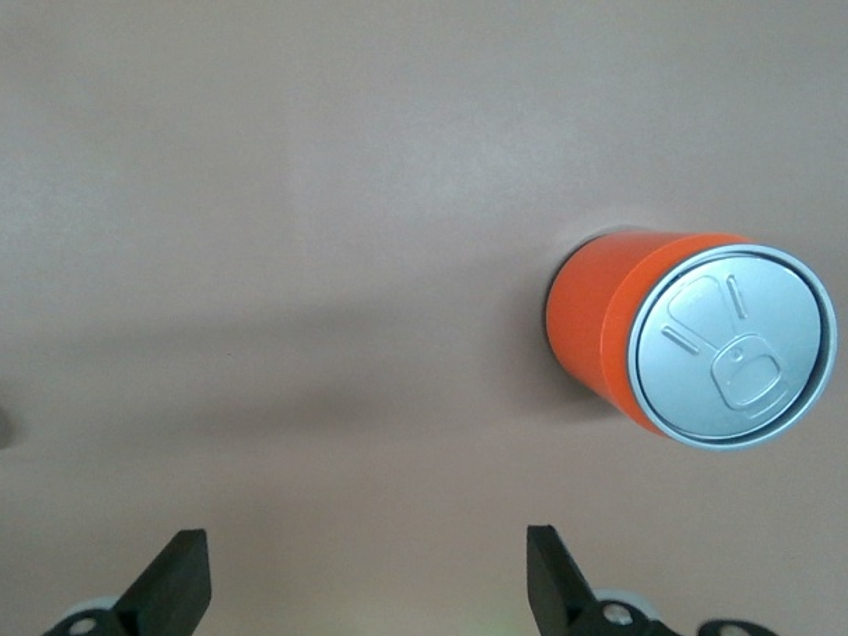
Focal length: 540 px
From the wrist cam's point of view, where is the orange can located at (700,331) relative to the gripper's aim, horizontally and vertically? Report lengths in cm. Roughly is fine. Reply in plain English. -> Jog 24 cm right and 3 cm up.
how far forward must the claw go to be level with the orange can located at (700,331)
Report lengths in cm. Roughly is fine. Reply in plain English. -> Estimated 25 cm.
